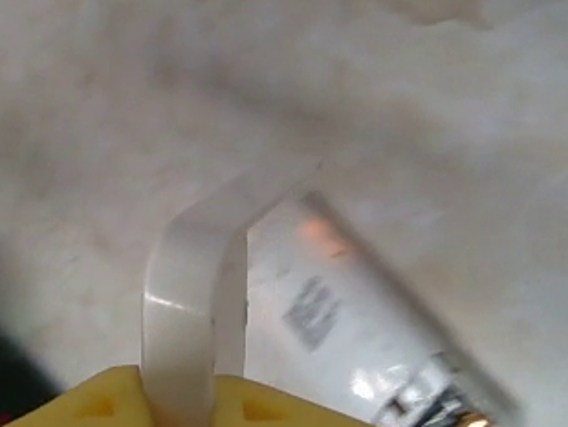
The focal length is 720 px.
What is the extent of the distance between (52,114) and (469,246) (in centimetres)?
31.9

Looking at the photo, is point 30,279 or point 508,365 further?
point 30,279

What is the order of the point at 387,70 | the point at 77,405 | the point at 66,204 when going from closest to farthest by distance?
1. the point at 77,405
2. the point at 387,70
3. the point at 66,204

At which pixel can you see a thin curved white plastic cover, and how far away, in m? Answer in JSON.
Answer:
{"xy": [196, 297], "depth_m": 0.079}

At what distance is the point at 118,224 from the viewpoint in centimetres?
43.4

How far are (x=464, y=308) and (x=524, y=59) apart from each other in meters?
0.096

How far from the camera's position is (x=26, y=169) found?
50.9 cm

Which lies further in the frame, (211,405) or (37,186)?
(37,186)

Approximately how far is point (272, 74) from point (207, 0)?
6.9cm

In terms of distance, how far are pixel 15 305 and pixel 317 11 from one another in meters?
0.313

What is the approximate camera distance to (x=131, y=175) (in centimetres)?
42.8

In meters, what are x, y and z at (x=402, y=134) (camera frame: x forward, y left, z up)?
(0.311, -0.048, 0.033)

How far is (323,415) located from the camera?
3.23 inches

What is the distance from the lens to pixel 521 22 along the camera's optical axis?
0.917 ft

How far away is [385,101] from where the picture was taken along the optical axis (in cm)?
31.6

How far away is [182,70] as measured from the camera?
40.3 cm

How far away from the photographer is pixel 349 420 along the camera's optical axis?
0.265ft

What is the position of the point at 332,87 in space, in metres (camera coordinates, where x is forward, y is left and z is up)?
(0.335, -0.022, 0.058)
